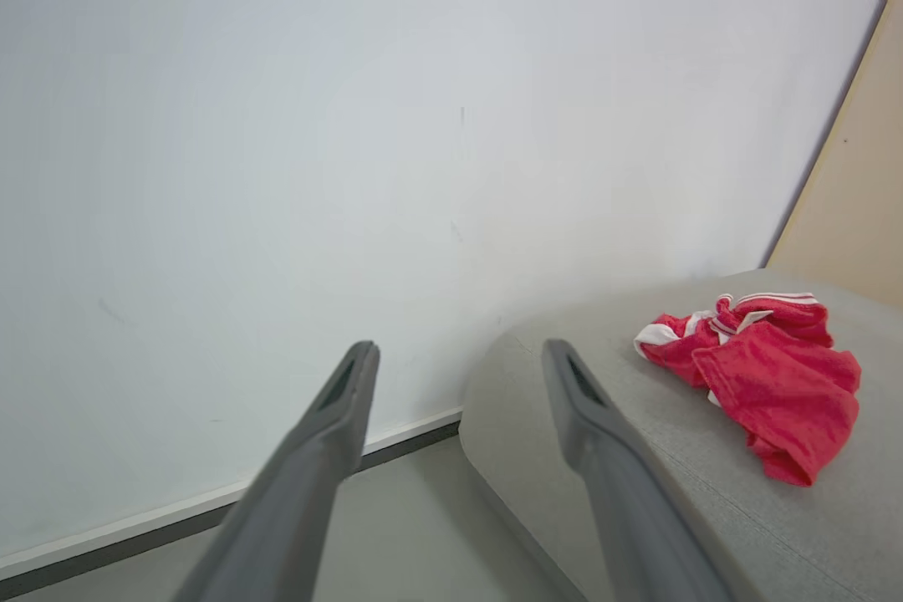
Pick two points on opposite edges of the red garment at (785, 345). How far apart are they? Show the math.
Actual size ≈ 14.6 cm
Opposite edges: (724, 410), (824, 306)
Apparent size = sqrt((824 - 724)^2 + (410 - 306)^2) = 144 px
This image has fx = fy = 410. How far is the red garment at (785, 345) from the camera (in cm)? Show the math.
Distance from the camera = focal length * actual size / apparent size = 410 * 14.6 / 144 = 41.6 cm
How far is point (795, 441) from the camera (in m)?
0.366
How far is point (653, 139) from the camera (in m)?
0.771
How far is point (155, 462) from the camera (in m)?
0.499
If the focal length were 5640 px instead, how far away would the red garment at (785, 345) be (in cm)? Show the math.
Distance from the camera = focal length * actual size / apparent size = 5640 * 14.6 / 144 = 571.8 cm
